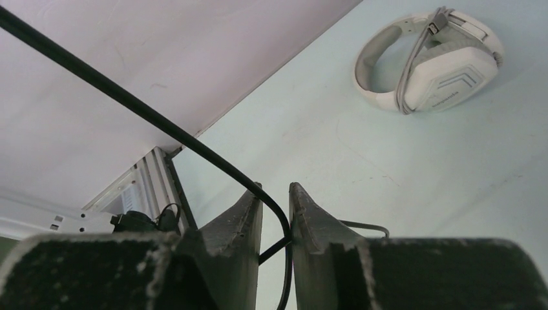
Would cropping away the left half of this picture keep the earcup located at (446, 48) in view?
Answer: yes
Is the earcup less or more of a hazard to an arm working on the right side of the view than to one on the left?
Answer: more
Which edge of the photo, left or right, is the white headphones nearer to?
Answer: right
